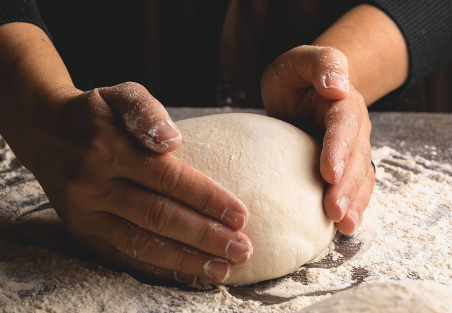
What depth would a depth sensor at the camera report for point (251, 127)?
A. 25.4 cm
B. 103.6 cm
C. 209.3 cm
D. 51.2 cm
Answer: D
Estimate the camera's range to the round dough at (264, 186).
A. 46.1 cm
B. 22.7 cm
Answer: A
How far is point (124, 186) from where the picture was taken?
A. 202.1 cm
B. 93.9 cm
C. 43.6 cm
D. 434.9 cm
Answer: C
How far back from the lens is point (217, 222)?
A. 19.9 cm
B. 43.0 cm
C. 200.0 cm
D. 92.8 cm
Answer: B
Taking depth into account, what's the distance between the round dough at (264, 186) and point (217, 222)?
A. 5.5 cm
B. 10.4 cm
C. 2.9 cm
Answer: A
